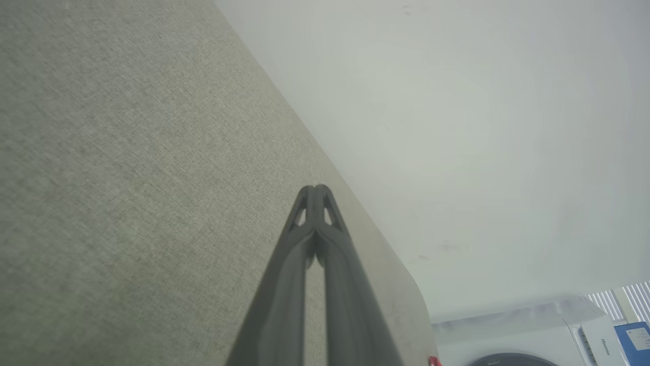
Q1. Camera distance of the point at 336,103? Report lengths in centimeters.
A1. The point at 336,103 sits about 60.7 centimeters away.

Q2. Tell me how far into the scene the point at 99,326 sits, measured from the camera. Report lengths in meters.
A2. About 0.117 meters from the camera.

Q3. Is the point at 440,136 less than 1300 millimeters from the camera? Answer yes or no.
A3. yes

